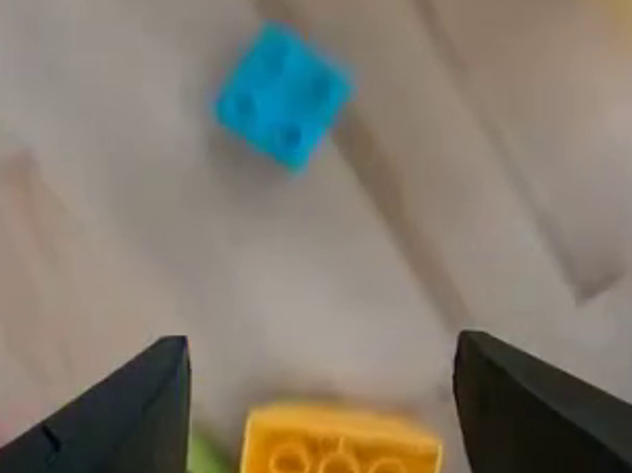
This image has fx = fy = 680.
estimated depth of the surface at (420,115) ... 23 cm
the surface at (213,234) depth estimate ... 23 cm
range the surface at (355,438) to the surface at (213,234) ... 8 cm
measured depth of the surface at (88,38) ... 22 cm
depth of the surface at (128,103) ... 22 cm
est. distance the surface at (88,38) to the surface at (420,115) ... 11 cm
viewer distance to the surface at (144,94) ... 22 cm
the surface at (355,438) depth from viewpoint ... 23 cm
